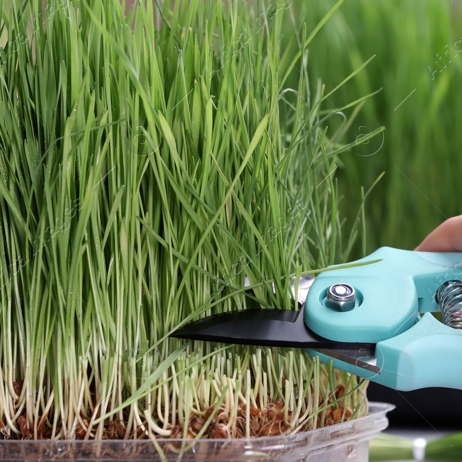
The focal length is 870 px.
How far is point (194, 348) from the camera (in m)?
0.371
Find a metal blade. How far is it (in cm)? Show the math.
Location: (276, 334)
Edge pixels: (171, 334), (374, 352)
Size in pixels = sqrt((374 - 171)^2 + (352 - 334)^2) = 204 px
Physical size: about 8.4 cm
Depth = focal length * physical size / size in pixels = 870 * 8.4 / 204 = 35.8 cm
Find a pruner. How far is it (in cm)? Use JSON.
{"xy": [404, 322], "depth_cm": 37.2}
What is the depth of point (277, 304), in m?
0.385
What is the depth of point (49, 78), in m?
0.375
